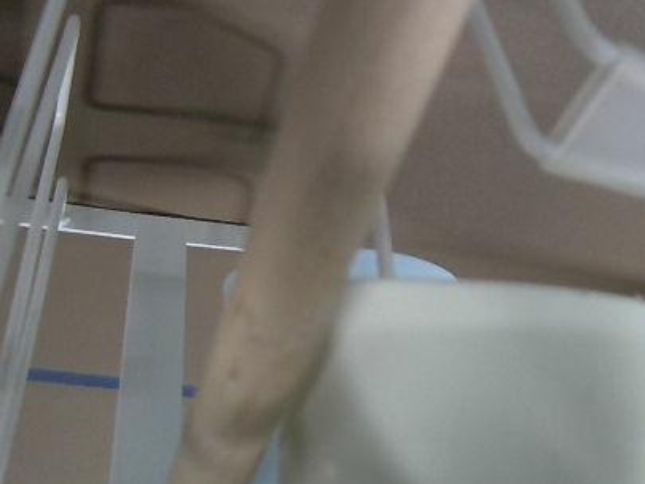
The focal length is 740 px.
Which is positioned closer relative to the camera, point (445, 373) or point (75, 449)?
point (445, 373)

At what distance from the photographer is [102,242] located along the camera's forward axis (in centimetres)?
31.8

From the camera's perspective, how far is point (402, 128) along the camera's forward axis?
0.238 feet

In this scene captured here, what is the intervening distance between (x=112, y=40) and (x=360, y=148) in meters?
0.203

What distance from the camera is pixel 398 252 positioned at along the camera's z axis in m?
0.343

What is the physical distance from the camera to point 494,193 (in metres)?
0.324

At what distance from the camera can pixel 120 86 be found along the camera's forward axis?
10.46 inches

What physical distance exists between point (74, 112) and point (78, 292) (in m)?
0.098

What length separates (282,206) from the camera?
0.081 meters

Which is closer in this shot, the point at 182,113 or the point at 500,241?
the point at 182,113

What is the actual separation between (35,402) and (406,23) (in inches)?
14.83

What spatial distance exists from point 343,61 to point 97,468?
42.9cm

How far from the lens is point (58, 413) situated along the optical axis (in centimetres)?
40.2

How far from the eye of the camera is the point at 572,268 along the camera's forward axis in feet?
1.205

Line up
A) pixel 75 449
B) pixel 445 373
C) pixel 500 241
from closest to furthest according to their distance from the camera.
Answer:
pixel 445 373 → pixel 500 241 → pixel 75 449

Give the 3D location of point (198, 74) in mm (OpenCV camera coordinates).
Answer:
(-44, -60, 265)

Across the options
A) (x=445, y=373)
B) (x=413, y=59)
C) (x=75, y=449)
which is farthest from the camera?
(x=75, y=449)

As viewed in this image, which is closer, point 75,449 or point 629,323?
point 629,323

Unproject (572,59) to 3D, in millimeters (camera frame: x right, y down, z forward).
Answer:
(97, -71, 276)

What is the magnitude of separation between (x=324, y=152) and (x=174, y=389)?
0.188 m

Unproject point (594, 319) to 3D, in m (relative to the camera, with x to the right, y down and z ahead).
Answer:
(0.038, 0.011, 0.101)

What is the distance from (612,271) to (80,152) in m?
0.262

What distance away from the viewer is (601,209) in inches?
13.35
